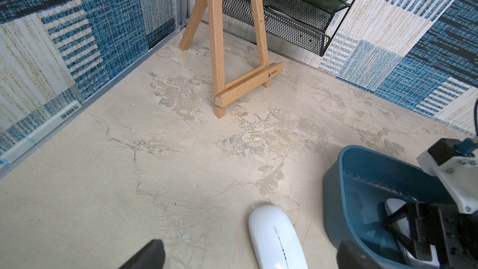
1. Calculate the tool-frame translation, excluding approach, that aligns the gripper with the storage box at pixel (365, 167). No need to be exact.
8 inches to the right / 4 inches down
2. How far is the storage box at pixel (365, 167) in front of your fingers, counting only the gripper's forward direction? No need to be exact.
8 inches
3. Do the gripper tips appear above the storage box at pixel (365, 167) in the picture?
no
